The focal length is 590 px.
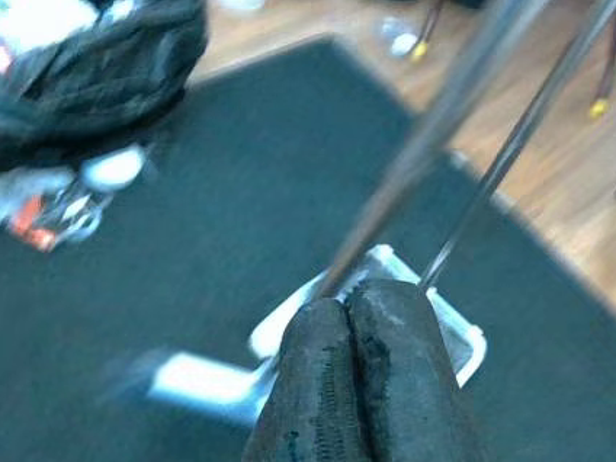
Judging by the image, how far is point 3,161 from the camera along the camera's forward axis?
0.808m

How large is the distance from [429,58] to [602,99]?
0.350 metres

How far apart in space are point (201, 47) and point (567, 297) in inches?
27.20

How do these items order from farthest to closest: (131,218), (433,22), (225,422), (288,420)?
(433,22)
(131,218)
(225,422)
(288,420)

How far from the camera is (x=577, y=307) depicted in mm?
902

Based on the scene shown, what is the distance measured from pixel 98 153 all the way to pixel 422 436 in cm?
88.3

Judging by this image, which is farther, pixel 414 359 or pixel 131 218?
pixel 131 218

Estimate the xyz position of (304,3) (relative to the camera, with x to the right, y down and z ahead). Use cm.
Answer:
(-0.9, -48.3, 123.5)

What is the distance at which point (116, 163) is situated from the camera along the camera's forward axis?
90.1 cm

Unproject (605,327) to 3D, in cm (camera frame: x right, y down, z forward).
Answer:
(44.9, 14.6, 88.9)

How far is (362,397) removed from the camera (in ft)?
0.234

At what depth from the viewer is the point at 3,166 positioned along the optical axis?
0.818 meters

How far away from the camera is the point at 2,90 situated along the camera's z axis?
2.402 ft

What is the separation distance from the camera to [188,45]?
0.904m

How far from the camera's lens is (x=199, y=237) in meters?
0.881

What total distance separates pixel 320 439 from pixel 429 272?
2.278ft

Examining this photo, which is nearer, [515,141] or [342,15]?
[515,141]

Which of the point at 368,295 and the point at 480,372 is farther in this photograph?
the point at 480,372

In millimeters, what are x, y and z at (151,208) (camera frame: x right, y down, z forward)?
(-239, -35, 899)

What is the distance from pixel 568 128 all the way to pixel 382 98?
1.208 ft

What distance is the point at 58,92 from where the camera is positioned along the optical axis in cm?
80.0

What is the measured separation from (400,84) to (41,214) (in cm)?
67.4

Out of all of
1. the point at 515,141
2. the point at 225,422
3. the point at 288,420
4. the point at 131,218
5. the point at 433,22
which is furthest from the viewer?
the point at 433,22
